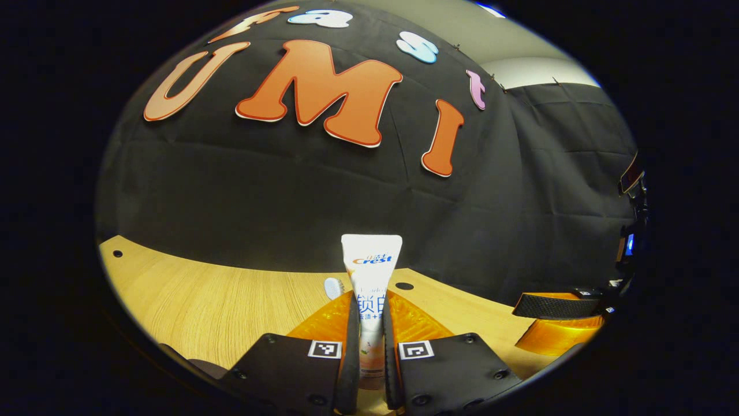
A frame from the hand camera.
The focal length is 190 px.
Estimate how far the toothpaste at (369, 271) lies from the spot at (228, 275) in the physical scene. 0.458 m.
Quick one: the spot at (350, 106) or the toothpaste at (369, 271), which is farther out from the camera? The spot at (350, 106).
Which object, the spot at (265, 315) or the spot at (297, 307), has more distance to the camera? The spot at (297, 307).
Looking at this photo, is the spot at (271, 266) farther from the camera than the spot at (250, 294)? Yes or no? Yes.
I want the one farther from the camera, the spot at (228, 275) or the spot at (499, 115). The spot at (499, 115).
